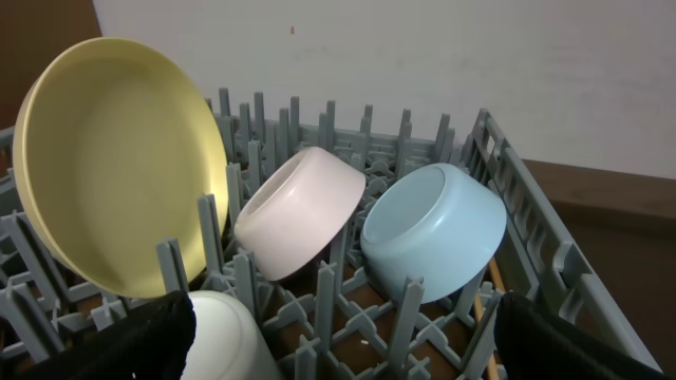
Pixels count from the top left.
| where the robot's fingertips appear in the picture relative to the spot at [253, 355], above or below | Above. |
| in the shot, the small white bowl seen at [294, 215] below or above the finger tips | Above. |
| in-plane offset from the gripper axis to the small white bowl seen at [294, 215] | Left by 31 mm, down by 48 mm. |
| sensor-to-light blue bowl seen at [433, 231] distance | 226 mm. |
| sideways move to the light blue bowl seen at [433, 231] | Right by 62 mm. |
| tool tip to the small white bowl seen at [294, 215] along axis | 135 mm. |
